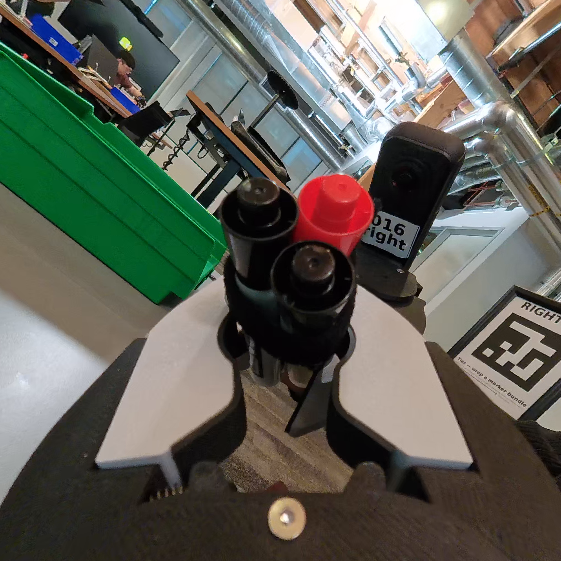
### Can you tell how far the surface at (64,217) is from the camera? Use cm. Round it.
34 centimeters from the camera.

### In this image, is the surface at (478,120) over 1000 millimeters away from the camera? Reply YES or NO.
YES

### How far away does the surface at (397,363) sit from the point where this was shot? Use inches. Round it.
Estimated at 3 inches.

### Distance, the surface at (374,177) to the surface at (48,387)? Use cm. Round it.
I get 23 centimeters.

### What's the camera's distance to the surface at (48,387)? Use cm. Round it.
It's about 18 centimeters away.

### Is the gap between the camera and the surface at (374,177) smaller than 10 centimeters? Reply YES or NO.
NO

